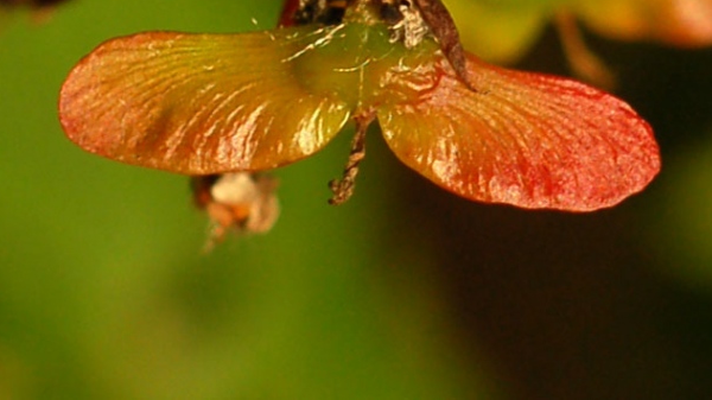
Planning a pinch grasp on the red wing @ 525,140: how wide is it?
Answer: roughly 5 mm
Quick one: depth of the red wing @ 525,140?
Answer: Estimated at 79 mm.
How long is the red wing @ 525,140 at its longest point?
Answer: Around 11 mm, longest side.
